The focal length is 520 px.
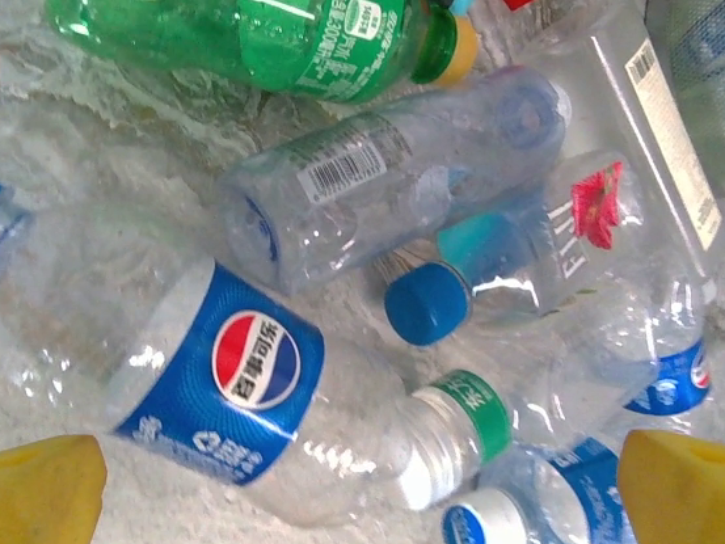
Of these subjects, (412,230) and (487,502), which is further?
(487,502)

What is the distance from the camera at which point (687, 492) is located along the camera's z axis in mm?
76

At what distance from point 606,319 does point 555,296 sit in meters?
0.036

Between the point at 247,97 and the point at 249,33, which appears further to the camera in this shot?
the point at 247,97

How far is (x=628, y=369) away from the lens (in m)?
0.252

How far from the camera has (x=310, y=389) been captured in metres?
0.147

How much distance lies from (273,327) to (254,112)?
0.099 meters

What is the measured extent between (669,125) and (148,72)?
0.268 meters

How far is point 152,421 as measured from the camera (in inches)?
5.10

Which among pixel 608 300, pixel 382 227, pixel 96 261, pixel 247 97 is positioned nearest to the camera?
pixel 96 261

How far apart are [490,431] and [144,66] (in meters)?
0.178

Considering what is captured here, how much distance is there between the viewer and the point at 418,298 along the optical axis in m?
0.200

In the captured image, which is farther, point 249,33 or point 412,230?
point 412,230

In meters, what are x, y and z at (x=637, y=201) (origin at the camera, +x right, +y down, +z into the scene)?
(0.150, -0.039, 0.282)

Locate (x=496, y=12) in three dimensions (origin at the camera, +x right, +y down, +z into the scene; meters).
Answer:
(0.077, -0.149, 0.294)

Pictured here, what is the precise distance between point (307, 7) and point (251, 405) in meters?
0.116

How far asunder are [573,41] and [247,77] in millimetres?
188

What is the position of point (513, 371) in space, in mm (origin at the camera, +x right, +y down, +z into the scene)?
(63, 42, 217)

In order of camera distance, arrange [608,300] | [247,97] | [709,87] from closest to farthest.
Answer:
[247,97] → [608,300] → [709,87]

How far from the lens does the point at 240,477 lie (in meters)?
0.144

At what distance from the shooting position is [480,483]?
0.856 ft

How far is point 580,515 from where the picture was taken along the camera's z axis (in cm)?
21.9

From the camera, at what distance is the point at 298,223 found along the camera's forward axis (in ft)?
0.518
